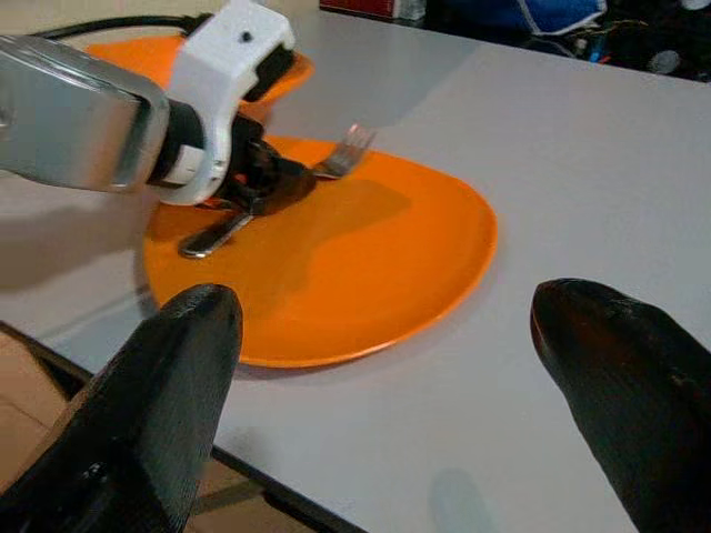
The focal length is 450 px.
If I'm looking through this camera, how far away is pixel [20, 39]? 16.7 cm
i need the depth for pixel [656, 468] 6.7 cm
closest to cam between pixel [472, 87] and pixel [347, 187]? pixel [347, 187]
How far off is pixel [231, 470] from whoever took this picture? 18.1 cm
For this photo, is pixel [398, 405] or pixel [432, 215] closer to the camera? pixel [398, 405]
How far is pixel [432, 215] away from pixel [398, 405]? 14.7 cm
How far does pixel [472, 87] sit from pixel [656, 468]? 52.7 cm
